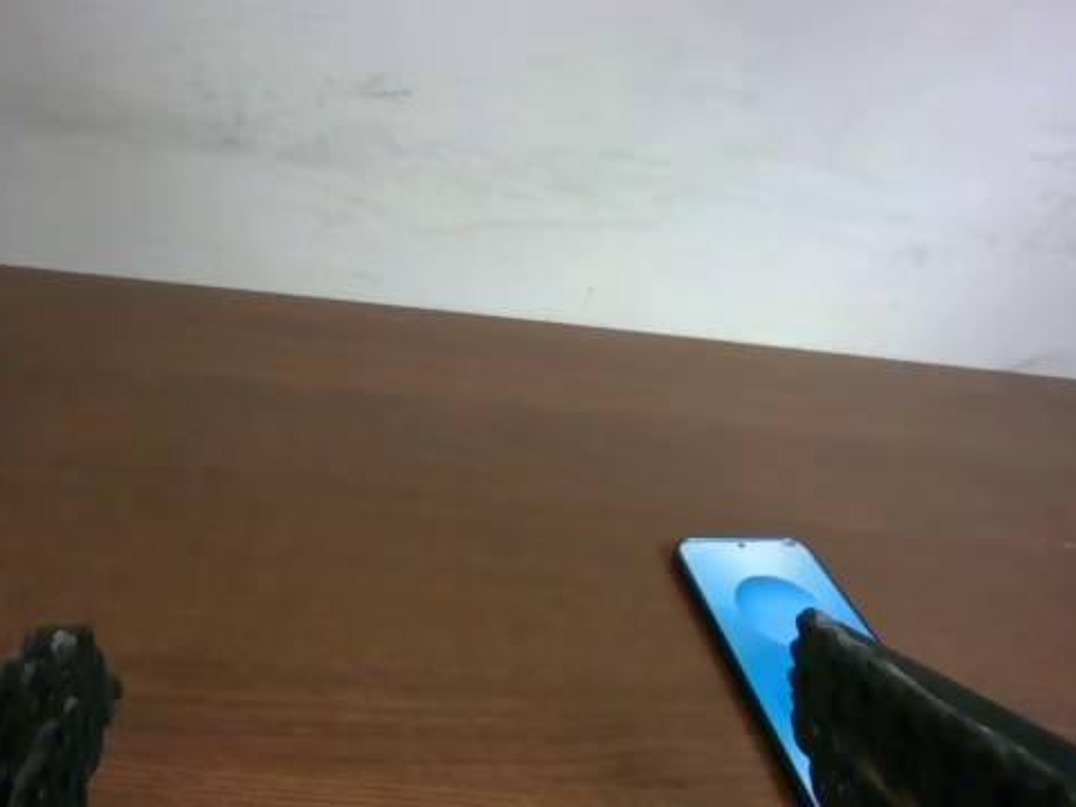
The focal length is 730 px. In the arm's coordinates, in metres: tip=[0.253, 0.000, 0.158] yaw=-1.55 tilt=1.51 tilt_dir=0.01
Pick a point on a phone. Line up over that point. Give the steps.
Phone: at (756, 579)
Where the gripper would land: below the picture
Gap right in the picture ~ 0.170 m
Gap up in the picture ~ 0.206 m
Picture right, in the arm's axes = (cos(yaw), sin(yaw)) = (cos(-1.55), sin(-1.55)) = (0.021, -1.000)
Picture up, in the arm's axes = (-sin(yaw), cos(yaw)) = (1.000, 0.021)
Move = gap right * picture right + gap up * picture up = 0.170 * (0.021, -1.000) + 0.206 * (1.000, 0.021) = (0.210, -0.166) m
New position = tip + move = (0.253, 0.000) + (0.210, -0.166) = (0.463, -0.166) m
Length of the move = sqrt(0.210**2 + (-0.166)**2) = 0.268 m
Lined up before moving (within 0.02 m)? 0.268 >= 0.02, so no
